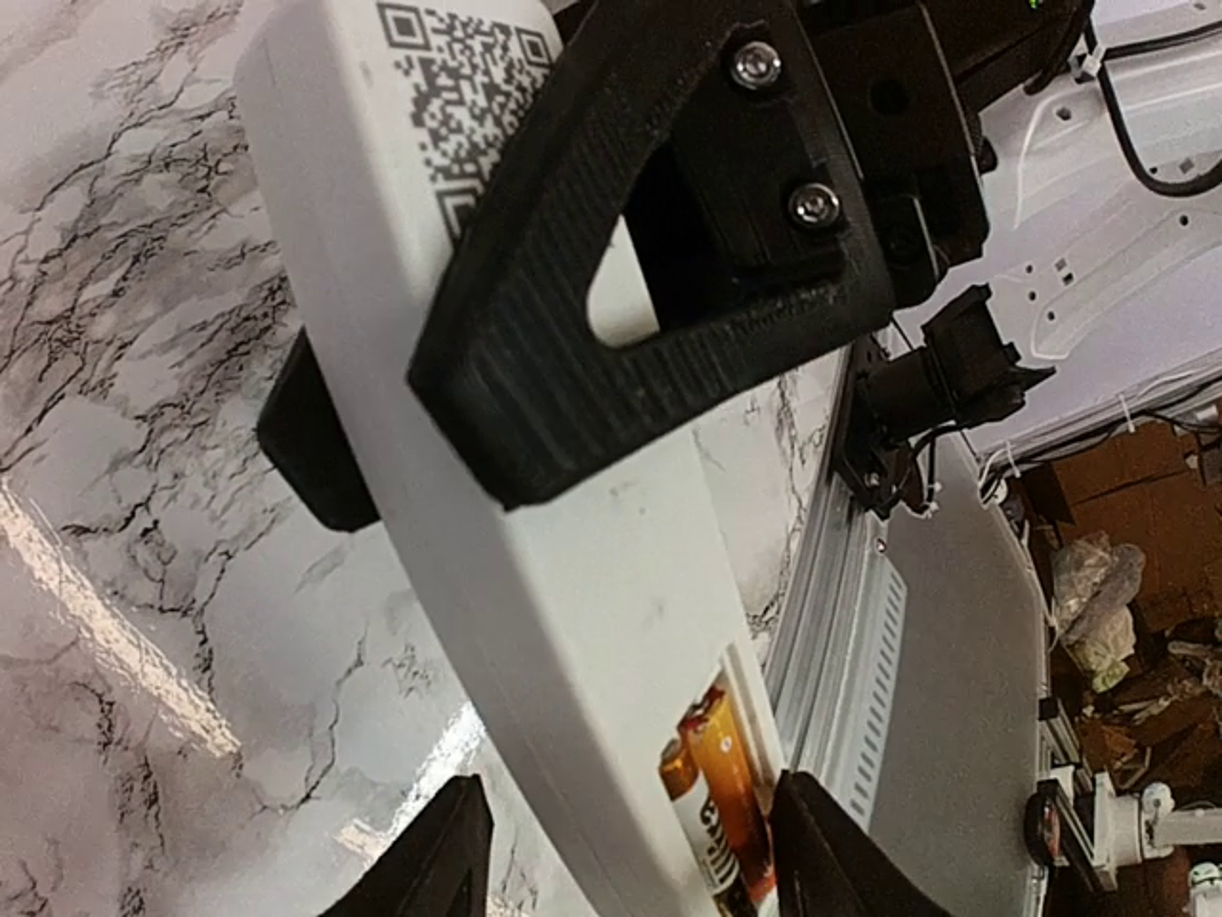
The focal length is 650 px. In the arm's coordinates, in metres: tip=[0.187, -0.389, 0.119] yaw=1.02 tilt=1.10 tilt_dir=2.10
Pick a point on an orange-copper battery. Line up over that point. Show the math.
Orange-copper battery: at (711, 726)
Spot straight below the gripper: (629, 807)
Offset right in the picture: about -0.005 m (as if seen from straight overhead; perspective puts the point's pixel right of the landing spot)
Offset up in the picture: about 0.011 m
Picture right, in the arm's axes = (cos(yaw), sin(yaw)) = (cos(1.02), sin(1.02)) = (0.523, 0.852)
Picture up, in the arm's axes = (-sin(yaw), cos(yaw)) = (-0.852, 0.523)
Move = offset right * picture right + offset up * picture up = -0.005 * (0.523, 0.852) + 0.011 * (-0.852, 0.523) = (-0.012, 0.001) m
Target = tip + move = (0.187, -0.389) + (-0.012, 0.001) = (0.175, -0.388) m
Length of the move = sqrt((-0.012)^2 + 0.001^2) = 0.012 m
Already lined up (within 0.02 m)? 0.012 < 0.02, so yes
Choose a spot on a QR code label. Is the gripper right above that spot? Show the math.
QR code label: at (472, 71)
Spot straight below the gripper: (629, 807)
Offset right in the picture: about -0.062 m
Offset up in the picture: about 0.067 m
Picture right, in the arm's axes = (cos(yaw), sin(yaw)) = (cos(1.02), sin(1.02)) = (0.523, 0.852)
Picture up, in the arm's axes = (-sin(yaw), cos(yaw)) = (-0.852, 0.523)
Move = offset right * picture right + offset up * picture up = -0.062 * (0.523, 0.852) + 0.067 * (-0.852, 0.523) = (-0.090, -0.018) m
Target = tip + move = (0.187, -0.389) + (-0.090, -0.018) = (0.097, -0.407) m
Length of the move = sqrt((-0.090)^2 + (-0.018)^2) = 0.092 m
Lined up (within 0.02 m)? 0.092 >= 0.02, so no
